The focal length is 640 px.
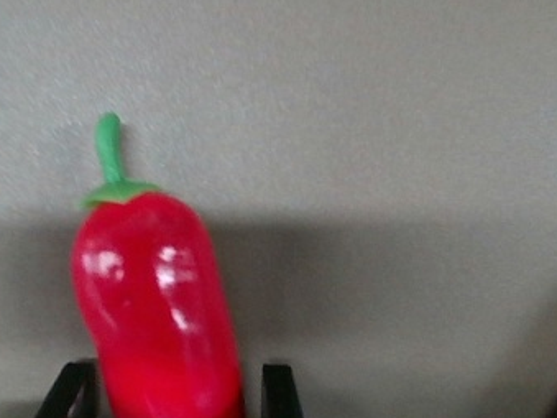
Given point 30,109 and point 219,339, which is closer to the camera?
point 219,339

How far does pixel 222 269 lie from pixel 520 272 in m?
0.079

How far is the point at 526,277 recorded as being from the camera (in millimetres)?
177

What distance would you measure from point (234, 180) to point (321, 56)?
3.9 centimetres

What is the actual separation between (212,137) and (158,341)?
5.7 centimetres

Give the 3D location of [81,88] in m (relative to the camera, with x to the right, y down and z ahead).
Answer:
(-0.049, -0.030, 0.154)

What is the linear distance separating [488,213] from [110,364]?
10.5cm

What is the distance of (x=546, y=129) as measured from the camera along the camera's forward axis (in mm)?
177

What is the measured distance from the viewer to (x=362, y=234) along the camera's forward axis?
168 mm

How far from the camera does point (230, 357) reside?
13.5cm

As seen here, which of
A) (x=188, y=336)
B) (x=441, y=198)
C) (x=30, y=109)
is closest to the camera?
(x=188, y=336)

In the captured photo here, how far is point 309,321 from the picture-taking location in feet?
0.542

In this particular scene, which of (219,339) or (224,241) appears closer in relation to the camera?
(219,339)

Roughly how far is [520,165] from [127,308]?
0.112 m

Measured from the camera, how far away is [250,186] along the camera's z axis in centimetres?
16.2

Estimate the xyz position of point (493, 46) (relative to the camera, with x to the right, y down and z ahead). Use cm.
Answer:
(5.7, -4.4, 17.4)

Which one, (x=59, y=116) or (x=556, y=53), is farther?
(x=556, y=53)

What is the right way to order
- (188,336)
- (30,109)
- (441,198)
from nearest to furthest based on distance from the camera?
(188,336), (30,109), (441,198)

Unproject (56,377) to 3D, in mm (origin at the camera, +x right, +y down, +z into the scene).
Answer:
(-54, 41, 155)

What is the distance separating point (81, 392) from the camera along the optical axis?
14.7cm

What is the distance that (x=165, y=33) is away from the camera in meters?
0.157

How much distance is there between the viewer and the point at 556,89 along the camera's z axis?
177 mm

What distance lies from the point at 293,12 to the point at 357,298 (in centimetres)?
7.6
